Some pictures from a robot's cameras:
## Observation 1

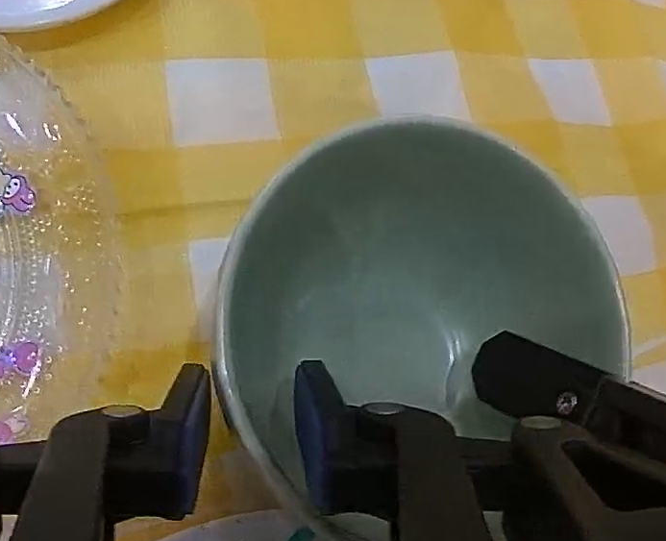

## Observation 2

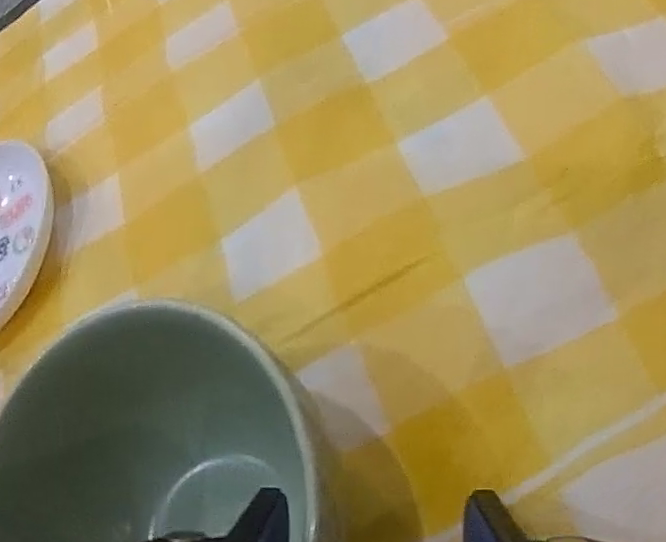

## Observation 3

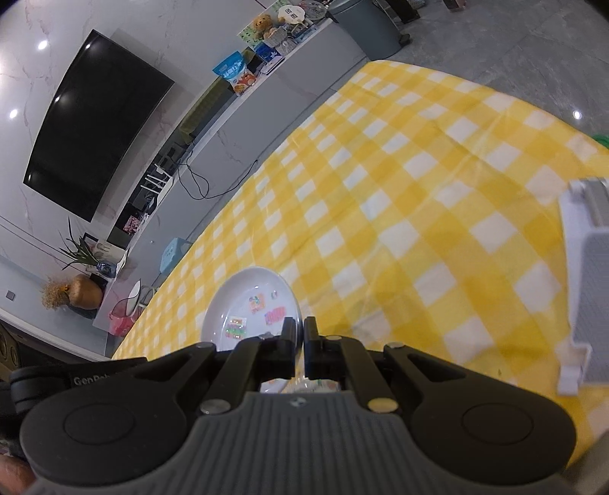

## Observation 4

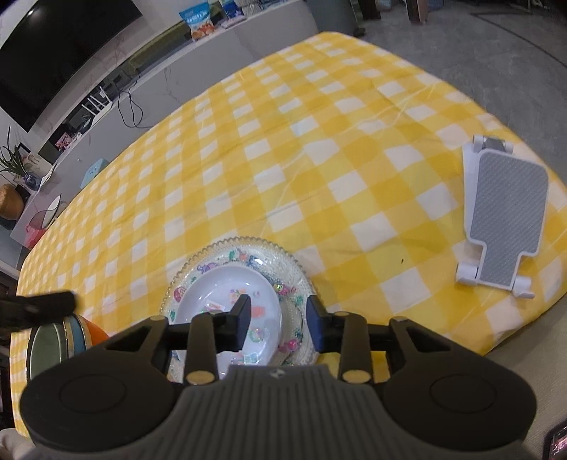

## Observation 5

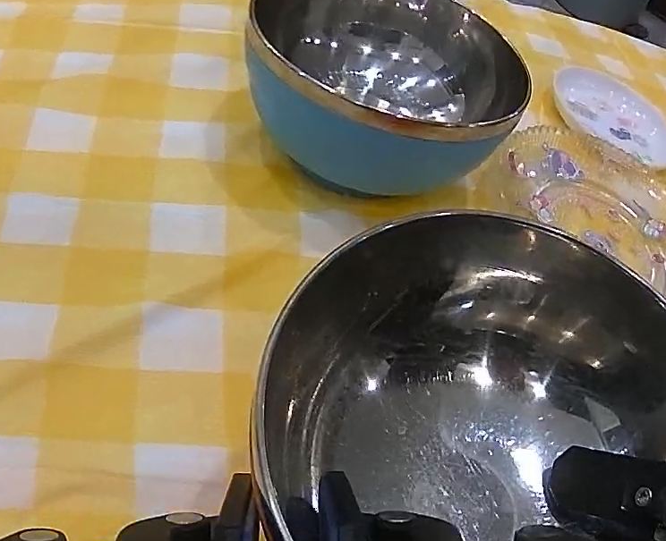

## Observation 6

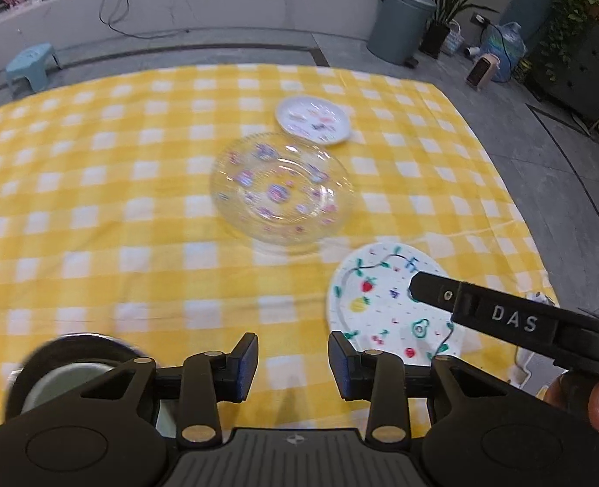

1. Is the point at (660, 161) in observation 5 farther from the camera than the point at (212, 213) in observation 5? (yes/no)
Yes
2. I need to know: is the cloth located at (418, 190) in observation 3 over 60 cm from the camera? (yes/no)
No
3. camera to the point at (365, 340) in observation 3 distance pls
22.6 cm
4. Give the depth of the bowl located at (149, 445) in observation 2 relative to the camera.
16.9 cm
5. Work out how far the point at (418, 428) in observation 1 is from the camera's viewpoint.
10.3 cm
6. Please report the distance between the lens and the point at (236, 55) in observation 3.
135.0 cm
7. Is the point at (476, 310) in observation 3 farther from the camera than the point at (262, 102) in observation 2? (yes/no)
No
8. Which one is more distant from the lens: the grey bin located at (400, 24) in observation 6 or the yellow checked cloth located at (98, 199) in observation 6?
The grey bin
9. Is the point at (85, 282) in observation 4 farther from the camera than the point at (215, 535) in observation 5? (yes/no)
Yes
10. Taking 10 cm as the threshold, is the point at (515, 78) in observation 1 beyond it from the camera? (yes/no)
Yes
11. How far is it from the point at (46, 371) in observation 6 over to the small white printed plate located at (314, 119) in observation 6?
39.3 cm
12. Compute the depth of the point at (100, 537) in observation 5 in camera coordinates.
18.6 cm
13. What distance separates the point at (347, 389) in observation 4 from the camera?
5.1 cm
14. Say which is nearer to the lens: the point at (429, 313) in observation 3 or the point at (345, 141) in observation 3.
The point at (429, 313) in observation 3
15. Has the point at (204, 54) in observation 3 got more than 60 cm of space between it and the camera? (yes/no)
Yes
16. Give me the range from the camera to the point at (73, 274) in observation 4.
36.6 cm
